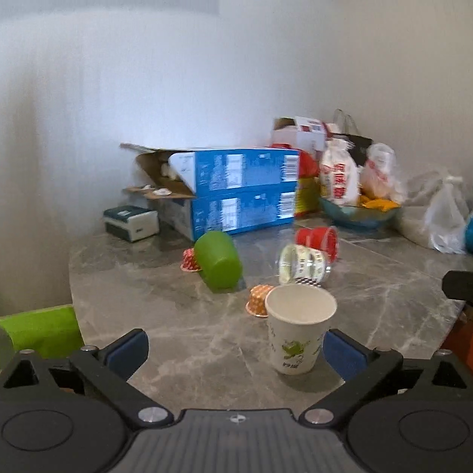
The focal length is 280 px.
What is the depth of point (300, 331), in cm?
24.6
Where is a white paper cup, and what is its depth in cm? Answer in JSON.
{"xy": [301, 312], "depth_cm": 28.9}
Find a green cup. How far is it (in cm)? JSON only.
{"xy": [217, 257], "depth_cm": 42.7}
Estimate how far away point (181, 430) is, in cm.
5.4
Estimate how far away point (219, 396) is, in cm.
25.7
